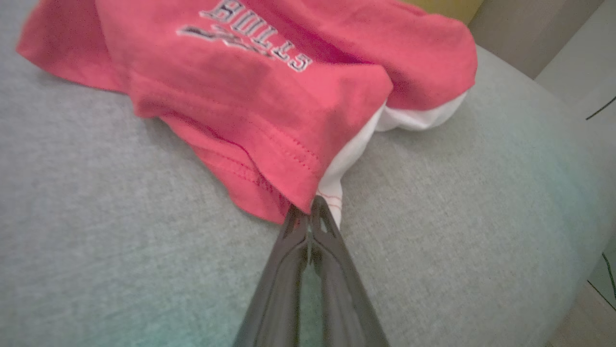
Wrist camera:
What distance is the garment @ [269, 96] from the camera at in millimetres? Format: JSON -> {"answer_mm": 98}
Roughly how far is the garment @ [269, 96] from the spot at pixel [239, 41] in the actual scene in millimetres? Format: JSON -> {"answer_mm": 39}
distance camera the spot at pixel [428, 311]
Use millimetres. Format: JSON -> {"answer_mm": 103}
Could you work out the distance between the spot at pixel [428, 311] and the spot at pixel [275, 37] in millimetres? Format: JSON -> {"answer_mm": 163}
